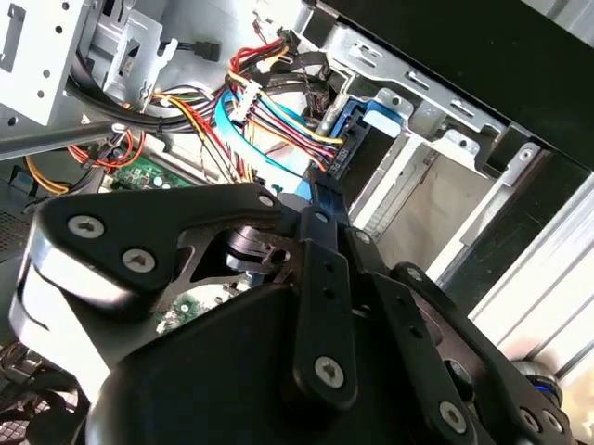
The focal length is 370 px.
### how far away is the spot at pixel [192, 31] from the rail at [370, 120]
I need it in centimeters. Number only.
21.3

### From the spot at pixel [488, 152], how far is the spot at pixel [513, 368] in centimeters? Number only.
9.4

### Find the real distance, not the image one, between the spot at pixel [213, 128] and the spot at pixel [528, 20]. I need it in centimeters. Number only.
18.4

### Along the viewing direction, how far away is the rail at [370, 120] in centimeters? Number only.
15.9

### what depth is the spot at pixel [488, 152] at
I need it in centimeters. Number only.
15.6

